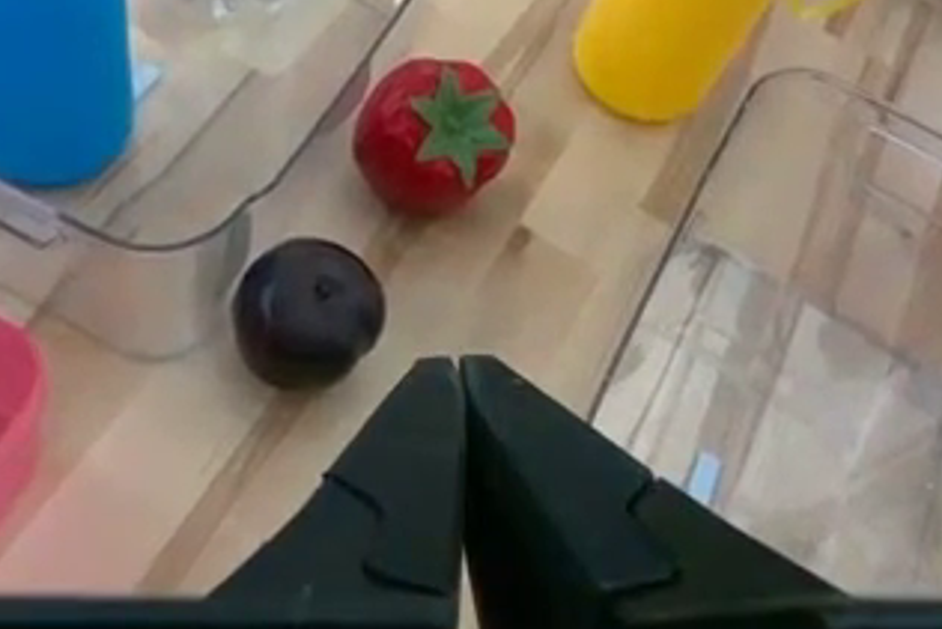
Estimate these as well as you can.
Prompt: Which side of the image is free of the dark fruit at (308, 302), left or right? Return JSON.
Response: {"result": "right"}

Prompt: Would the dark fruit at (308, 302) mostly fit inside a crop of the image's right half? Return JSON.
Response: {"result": "no"}

